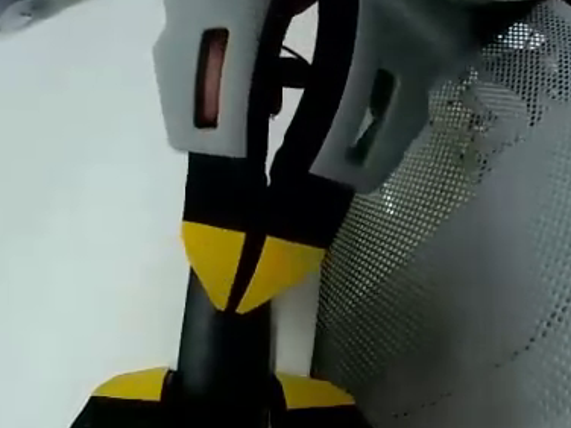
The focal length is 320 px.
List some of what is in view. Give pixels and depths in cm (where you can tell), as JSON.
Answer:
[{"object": "remote", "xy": [219, 357], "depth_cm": 10.3}, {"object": "perforated mesh basket", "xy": [514, 324]}]

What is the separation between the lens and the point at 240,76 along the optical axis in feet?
0.230

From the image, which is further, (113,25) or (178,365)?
(113,25)

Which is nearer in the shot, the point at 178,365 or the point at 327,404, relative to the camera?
the point at 327,404

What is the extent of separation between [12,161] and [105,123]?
2.88 inches

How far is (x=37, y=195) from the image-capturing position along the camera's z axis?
0.144 meters

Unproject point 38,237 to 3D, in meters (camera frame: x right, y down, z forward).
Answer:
(-0.126, 0.013, 0.129)

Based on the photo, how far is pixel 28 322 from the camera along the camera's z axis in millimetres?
103

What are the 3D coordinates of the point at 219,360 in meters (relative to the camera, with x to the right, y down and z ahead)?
(-0.022, 0.052, 0.103)

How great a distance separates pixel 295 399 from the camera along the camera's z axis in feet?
0.276

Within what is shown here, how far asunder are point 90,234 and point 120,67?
19.4 cm

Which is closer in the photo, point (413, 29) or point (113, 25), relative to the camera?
point (413, 29)

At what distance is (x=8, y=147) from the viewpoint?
157mm

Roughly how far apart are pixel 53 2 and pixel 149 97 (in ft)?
1.491

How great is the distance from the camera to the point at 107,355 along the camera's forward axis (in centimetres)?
10.9

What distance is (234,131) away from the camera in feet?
0.251

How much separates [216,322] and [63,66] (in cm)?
29.6

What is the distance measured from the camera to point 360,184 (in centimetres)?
8.6
